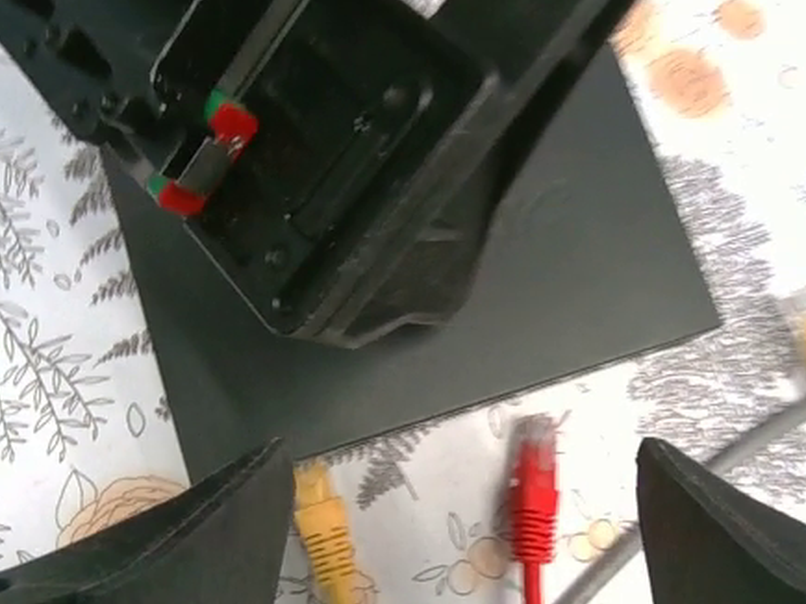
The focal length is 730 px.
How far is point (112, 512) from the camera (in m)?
0.20
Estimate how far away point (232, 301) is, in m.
0.19
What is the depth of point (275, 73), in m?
0.12
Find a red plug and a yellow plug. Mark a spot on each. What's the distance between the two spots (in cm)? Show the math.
Red plug: at (534, 480), depth ≈ 21.3 cm
Yellow plug: at (319, 514), depth ≈ 19.4 cm
Offset across the image ≈ 5.9 cm
Depth offset = 21.3 - 19.4 = 1.9 cm
Distance = √(offset across the image² + depth offset²) = √(5.9² + 1.9²) = 6.2 cm
